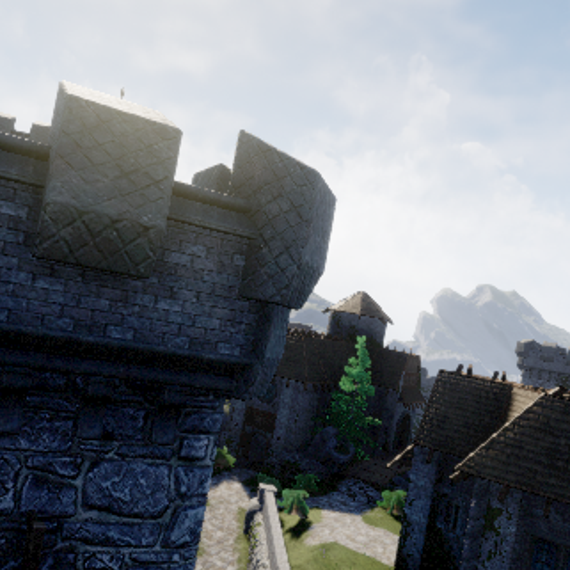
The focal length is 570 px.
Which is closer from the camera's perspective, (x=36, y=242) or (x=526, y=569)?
(x=36, y=242)

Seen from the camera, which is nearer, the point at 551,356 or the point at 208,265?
the point at 208,265

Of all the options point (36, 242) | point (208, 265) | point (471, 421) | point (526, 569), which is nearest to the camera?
point (36, 242)

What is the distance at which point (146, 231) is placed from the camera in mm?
6501

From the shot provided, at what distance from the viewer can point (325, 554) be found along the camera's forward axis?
26.0 m

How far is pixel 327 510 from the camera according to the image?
3334cm

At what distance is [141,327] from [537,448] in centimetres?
1809

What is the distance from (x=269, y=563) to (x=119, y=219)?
2402cm

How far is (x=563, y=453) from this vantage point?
66.9 feet

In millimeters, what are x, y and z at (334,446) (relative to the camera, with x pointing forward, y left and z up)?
(40174, -3272, -11334)

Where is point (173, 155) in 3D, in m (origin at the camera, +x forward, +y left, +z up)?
(6.59, 1.34, 1.52)

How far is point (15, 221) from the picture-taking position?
244 inches

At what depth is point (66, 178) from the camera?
19.7 feet

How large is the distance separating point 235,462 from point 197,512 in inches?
1426

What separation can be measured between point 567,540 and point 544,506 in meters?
1.15

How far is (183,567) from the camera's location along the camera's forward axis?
790 cm

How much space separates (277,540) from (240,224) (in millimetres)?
22615

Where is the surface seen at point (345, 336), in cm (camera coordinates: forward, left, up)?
(5378, -533, -481)

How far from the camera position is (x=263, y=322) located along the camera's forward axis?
7.75m

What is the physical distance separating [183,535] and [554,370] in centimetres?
6818

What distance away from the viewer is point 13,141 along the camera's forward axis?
6171mm

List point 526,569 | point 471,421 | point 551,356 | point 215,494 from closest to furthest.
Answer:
point 526,569, point 471,421, point 215,494, point 551,356

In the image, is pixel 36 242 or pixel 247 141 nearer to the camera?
pixel 36 242
